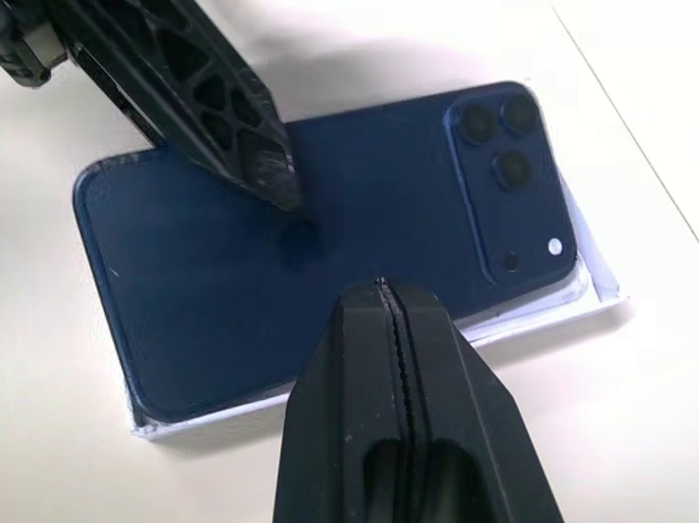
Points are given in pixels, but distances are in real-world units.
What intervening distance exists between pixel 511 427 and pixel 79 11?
11.3cm

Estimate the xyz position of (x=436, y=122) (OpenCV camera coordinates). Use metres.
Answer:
(0.029, -0.047, 0.165)

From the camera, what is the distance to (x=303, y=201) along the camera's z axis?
0.440 ft

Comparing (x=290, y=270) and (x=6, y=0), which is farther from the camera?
(x=290, y=270)

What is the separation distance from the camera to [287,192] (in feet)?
0.41

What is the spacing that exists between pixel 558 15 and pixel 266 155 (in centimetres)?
22.9

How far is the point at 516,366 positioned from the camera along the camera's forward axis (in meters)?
0.19

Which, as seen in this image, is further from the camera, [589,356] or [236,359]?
[589,356]

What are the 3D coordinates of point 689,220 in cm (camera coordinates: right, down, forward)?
(16.7, -2.0, 23.8)

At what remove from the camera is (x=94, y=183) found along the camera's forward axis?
12.2 centimetres

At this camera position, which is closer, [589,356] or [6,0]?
[6,0]

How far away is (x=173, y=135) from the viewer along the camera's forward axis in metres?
0.11

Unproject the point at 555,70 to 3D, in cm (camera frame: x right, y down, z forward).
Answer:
(10.8, -10.1, 25.3)

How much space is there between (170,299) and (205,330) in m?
0.01

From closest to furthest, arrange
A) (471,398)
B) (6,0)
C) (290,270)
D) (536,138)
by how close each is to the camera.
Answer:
(471,398) < (6,0) < (290,270) < (536,138)

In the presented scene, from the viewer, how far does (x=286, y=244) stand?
0.13 meters

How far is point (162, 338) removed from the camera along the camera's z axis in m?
0.12

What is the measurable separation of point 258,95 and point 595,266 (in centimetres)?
16.1

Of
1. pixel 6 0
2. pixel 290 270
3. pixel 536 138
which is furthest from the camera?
pixel 536 138

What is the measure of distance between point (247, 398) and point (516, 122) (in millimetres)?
135

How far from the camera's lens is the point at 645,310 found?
0.21 m

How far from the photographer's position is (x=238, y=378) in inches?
5.02

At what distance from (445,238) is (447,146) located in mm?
32
